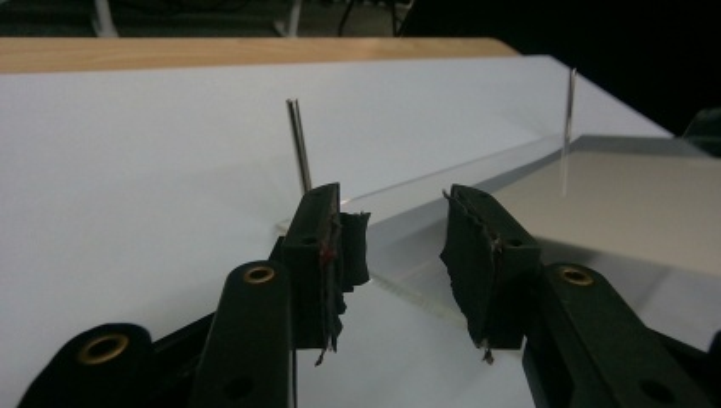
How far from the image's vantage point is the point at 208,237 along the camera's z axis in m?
0.187

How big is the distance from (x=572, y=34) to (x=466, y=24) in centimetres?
36.6

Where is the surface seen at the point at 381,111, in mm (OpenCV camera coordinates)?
(20, -80, 322)

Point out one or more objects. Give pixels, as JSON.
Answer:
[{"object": "clear acrylic plate", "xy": [422, 204]}]

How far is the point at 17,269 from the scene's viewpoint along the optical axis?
15.1 cm

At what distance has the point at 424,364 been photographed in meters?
0.173

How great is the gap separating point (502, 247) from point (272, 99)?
0.828 ft

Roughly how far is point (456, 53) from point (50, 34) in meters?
1.535

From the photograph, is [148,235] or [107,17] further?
[107,17]

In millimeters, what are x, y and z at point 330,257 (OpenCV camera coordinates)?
(-6, 12, 80)

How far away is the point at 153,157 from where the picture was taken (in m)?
0.214

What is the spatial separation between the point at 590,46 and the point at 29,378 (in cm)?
106.2

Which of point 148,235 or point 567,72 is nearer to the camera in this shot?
point 148,235

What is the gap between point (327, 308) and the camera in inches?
3.07

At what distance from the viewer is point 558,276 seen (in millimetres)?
70

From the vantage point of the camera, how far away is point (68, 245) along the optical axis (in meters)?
0.164

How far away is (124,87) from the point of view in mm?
249

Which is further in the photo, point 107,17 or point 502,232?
point 107,17
